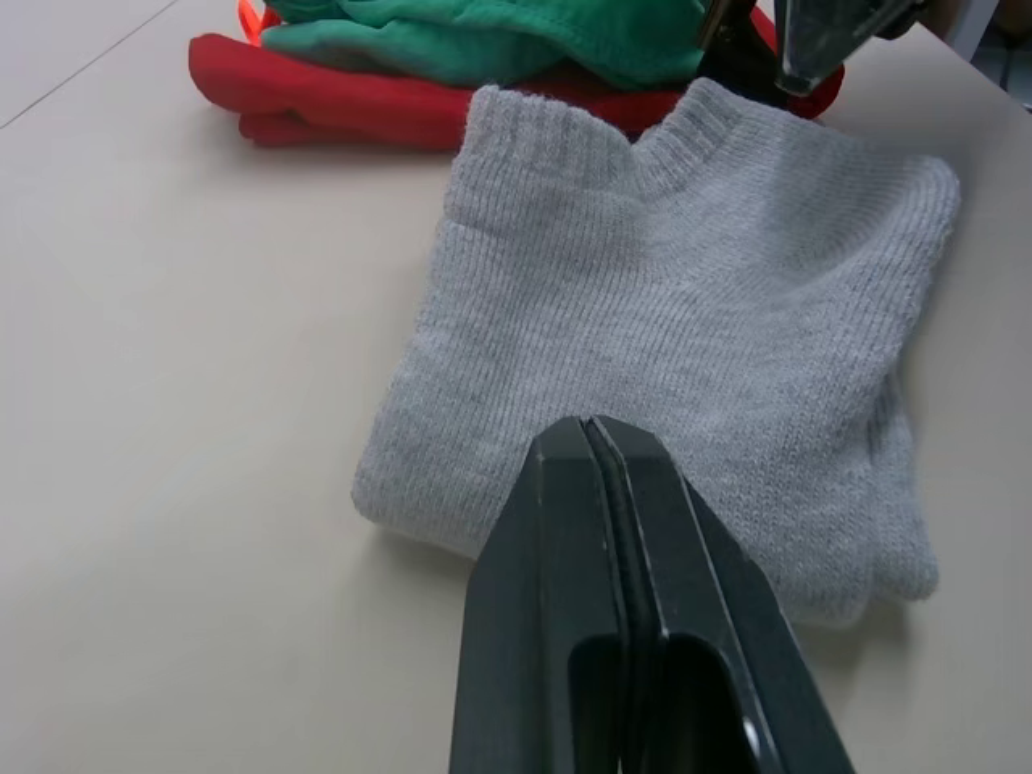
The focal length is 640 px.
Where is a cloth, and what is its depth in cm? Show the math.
Pixel: (711, 282)
Opposite edges: (427, 285), (892, 378)
Size in the image = √((892 − 427)² + (378 − 285)²) = 474 px
Actual size ≈ 8.6 cm
Distance = focal length × actual size / size in the image = 640 × 8.6 / 474 = 11.6 cm
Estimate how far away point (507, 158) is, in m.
0.118
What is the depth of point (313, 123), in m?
0.198
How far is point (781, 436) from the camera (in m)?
0.098
